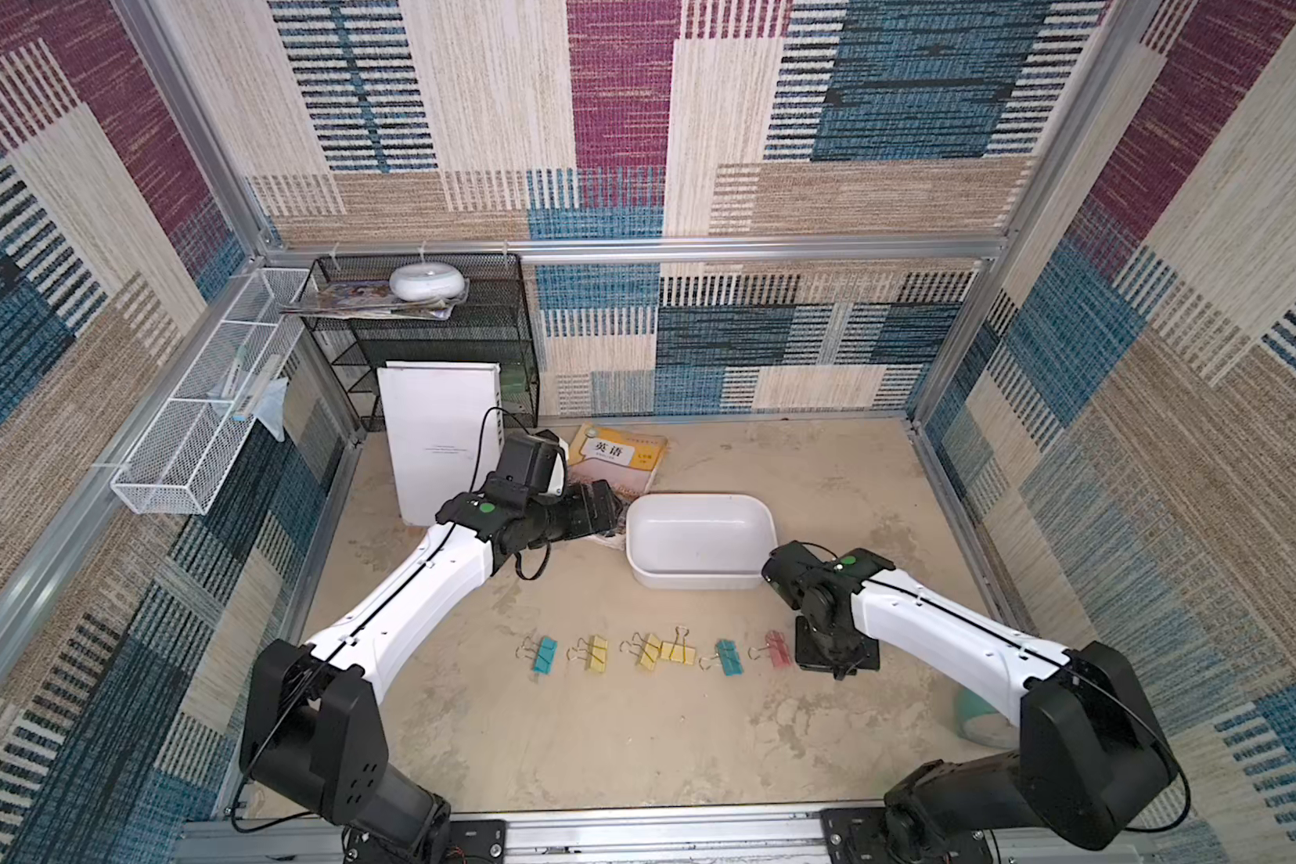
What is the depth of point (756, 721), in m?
0.853
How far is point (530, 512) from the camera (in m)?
0.682
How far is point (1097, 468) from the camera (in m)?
0.818
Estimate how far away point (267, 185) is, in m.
0.878
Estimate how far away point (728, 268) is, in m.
1.018
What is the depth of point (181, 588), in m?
0.777
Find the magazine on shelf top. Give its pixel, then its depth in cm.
(375, 299), 92.0 cm
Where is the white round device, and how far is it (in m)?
(423, 282), 0.876 m
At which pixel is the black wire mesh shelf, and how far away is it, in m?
(490, 325), 1.100 m
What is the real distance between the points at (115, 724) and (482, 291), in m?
0.784
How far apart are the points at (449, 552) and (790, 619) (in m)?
0.612
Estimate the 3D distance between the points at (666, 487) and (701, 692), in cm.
38.7
